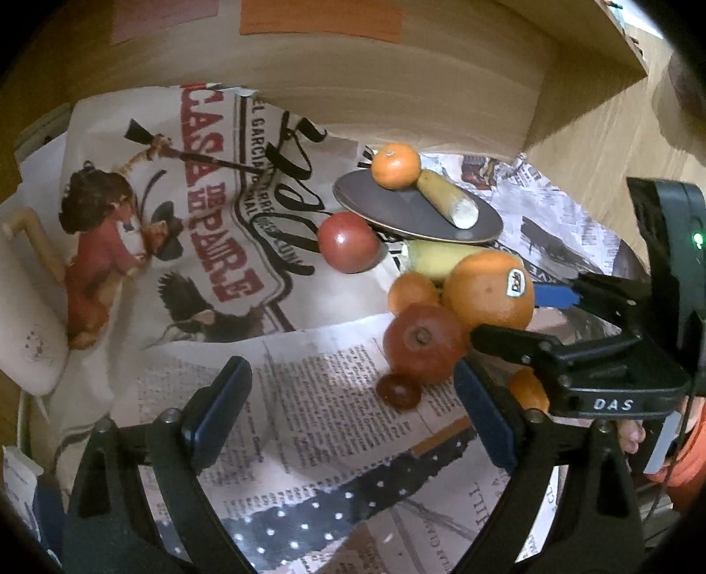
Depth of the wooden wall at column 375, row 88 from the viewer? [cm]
30.2 cm

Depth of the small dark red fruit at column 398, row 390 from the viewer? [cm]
13.7 cm

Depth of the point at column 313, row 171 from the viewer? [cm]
30.8 cm

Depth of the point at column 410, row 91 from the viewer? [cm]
31.4 cm

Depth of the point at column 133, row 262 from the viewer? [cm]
18.2 cm

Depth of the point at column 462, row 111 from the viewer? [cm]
35.2 cm

